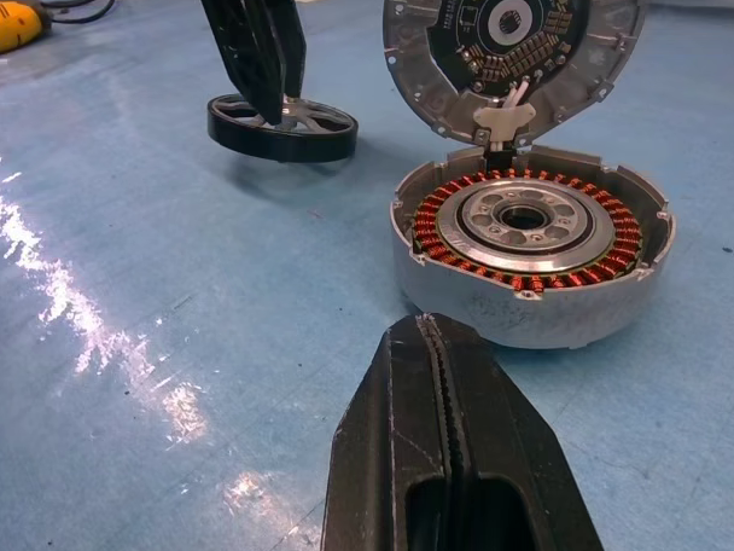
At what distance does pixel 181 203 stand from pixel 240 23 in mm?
99

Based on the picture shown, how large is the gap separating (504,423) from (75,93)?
484mm

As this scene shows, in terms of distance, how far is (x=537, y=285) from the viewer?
0.153m

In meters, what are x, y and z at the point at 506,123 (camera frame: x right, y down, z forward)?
(0.058, -0.063, 0.199)

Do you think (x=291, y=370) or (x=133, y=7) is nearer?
(x=291, y=370)

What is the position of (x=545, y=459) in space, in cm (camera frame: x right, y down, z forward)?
(2.4, 2.5, 6.4)

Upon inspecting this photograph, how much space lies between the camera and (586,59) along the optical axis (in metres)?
0.185

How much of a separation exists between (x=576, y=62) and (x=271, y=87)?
13.3 centimetres

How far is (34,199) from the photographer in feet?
0.911

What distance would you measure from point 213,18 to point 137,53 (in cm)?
35.2

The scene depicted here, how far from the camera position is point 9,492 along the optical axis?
0.143 metres

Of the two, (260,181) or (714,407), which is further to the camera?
(260,181)

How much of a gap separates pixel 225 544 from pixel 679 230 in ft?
0.691

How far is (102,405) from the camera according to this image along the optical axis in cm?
16.3

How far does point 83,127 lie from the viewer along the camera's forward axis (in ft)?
1.172

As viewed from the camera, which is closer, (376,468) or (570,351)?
(376,468)

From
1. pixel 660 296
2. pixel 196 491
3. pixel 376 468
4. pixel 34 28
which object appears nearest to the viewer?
pixel 376 468

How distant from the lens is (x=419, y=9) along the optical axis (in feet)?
0.571

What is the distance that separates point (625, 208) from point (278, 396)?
0.145m

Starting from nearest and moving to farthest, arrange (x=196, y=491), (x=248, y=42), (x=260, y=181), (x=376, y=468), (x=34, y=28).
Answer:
(x=376, y=468) → (x=196, y=491) → (x=248, y=42) → (x=260, y=181) → (x=34, y=28)

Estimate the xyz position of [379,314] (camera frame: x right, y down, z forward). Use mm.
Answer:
(5, 15, 183)

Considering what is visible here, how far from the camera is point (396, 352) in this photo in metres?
0.080

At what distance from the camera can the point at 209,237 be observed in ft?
0.768
